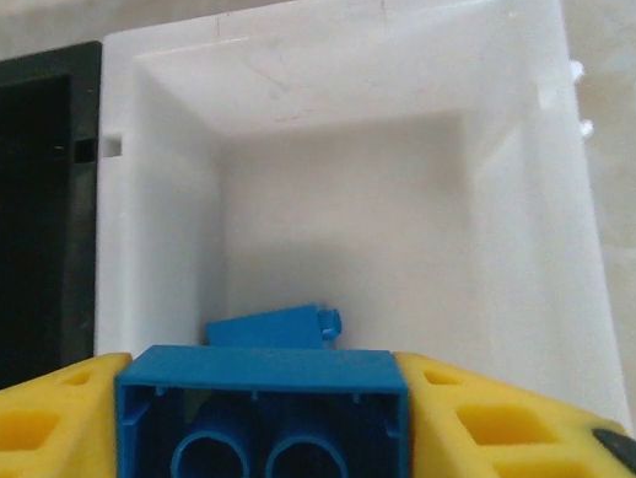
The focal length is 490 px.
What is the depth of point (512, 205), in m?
0.126
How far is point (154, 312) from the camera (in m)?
0.145
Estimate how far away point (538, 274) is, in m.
0.106
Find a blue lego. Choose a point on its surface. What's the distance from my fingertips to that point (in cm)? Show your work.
Where the fingertips would meet: pixel (253, 380), depth ≈ 9.3 cm
Blue lego: pixel (243, 417), depth ≈ 8.1 cm
Ahead = object depth - fingertip depth = 8.1 - 9.3 = -1.2 cm
Right of the fingertips ≈ -0.2 cm
Down from the fingertips ≈ 0.2 cm
Distance = √(ahead² + right² + down²) = √((-1.2)² + (-0.2)² + 0.2²) = 1.2 cm
